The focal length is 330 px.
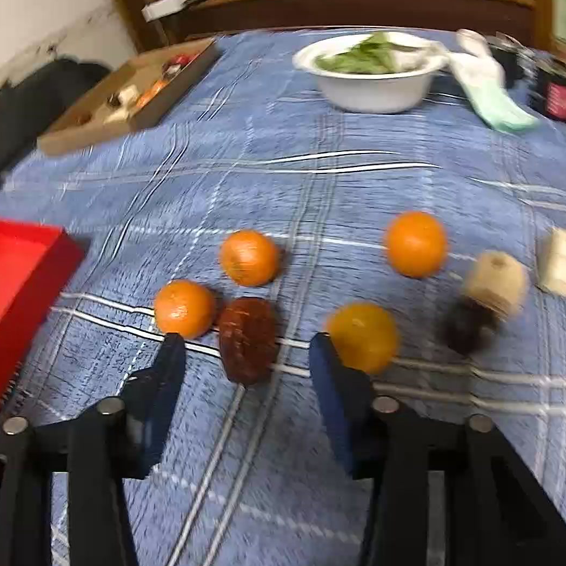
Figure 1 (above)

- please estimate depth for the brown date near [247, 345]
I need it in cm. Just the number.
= 14.5
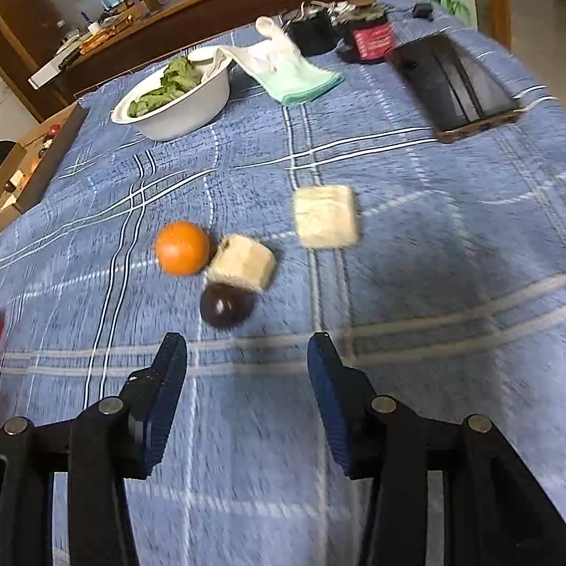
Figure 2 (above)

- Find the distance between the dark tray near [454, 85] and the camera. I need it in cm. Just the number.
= 20.0
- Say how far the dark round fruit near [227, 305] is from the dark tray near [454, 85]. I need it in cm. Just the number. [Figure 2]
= 23.8
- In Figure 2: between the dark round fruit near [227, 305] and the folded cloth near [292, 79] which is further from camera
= folded cloth
